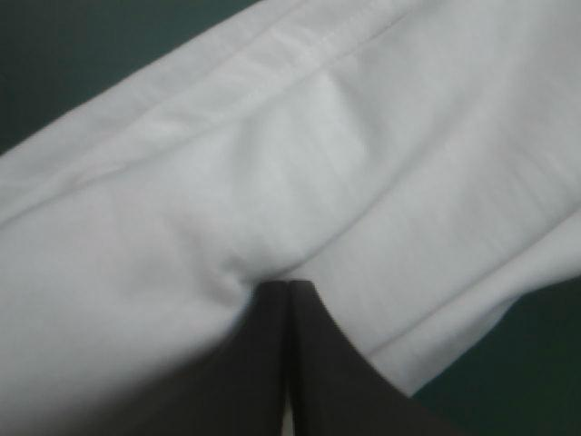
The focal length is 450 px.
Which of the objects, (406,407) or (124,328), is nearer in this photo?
(406,407)

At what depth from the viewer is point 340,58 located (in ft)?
0.415

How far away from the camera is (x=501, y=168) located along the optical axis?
13.7 cm

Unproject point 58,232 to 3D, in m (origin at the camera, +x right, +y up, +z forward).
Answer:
(-0.054, -0.009, 0.107)

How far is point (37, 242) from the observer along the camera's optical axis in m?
0.106

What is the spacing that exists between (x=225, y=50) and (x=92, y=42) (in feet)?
0.107

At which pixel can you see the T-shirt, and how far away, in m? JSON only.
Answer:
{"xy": [363, 136], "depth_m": 0.124}

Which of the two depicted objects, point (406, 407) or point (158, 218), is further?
point (158, 218)

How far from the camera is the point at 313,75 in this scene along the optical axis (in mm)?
124

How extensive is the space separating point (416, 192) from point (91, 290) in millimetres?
91

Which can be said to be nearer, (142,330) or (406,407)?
(406,407)

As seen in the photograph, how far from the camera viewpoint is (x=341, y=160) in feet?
0.401

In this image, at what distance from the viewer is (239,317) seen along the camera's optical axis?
0.117 m

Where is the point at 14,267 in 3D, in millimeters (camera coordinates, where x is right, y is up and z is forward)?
(-63, -17, 104)

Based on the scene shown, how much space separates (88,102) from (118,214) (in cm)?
2.8

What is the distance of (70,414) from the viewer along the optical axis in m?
0.106

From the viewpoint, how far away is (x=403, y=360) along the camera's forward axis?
13.4 centimetres
